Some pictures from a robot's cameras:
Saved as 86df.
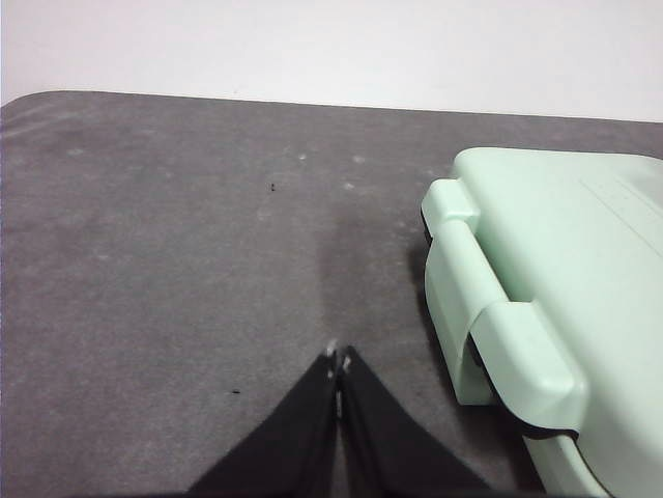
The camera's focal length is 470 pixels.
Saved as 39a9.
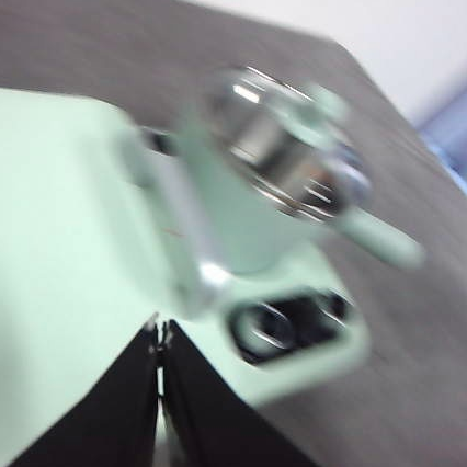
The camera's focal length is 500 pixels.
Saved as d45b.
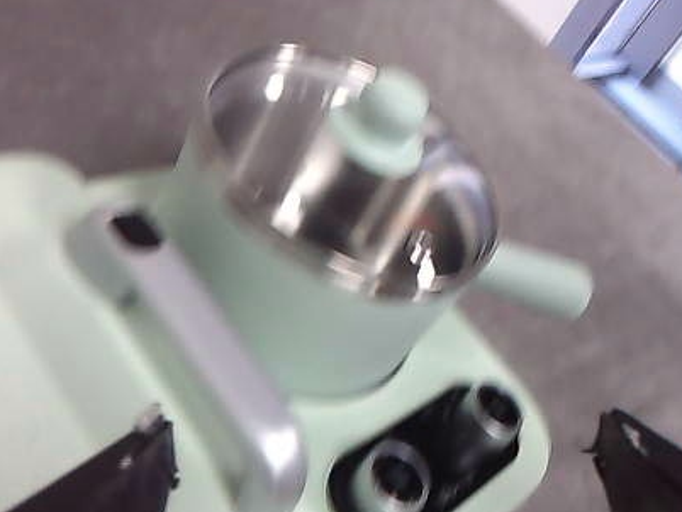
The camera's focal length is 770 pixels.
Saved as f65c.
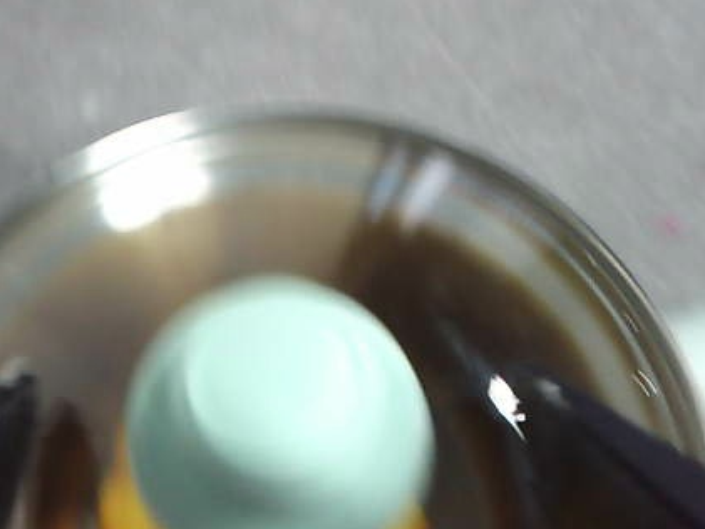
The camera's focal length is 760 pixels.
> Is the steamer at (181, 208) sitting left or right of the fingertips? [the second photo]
right
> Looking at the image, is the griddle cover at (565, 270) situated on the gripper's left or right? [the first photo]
right
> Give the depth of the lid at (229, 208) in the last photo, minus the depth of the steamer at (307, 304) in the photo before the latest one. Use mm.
-146mm
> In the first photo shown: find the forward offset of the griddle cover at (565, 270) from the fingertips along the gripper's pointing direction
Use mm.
approximately 94mm
